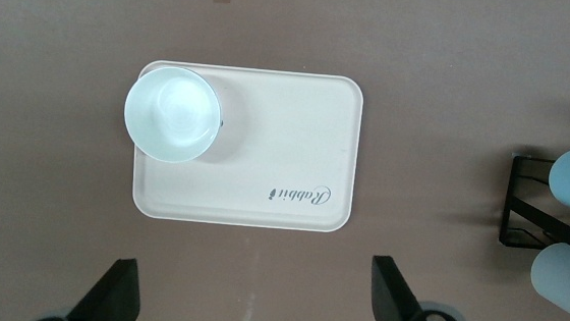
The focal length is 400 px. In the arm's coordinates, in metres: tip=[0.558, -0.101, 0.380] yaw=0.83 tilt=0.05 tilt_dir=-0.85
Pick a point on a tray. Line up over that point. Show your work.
Tray: pixel (290, 148)
Where the gripper would land: (276, 121)
Gap right in the image ≈ 0.019 m
Gap up in the image ≈ -0.038 m
Image right, in the arm's axes = (cos(yaw), sin(yaw)) = (cos(0.83), sin(0.83)) = (0.675, 0.738)
Image up, in the arm's axes = (-sin(yaw), cos(yaw)) = (-0.738, 0.675)
Move = gap right × image right + gap up × image up = 0.019 × (0.675, 0.738) + (-0.038) × (-0.738, 0.675) = (0.041, -0.012) m
New position = tip + move = (0.558, -0.101) + (0.041, -0.012) = (0.599, -0.113) m
Distance to move = √(0.041² + (-0.012)²) = 0.043 m
Lined up already (within 0.02 m)? 0.043 ≥ 0.02, so no
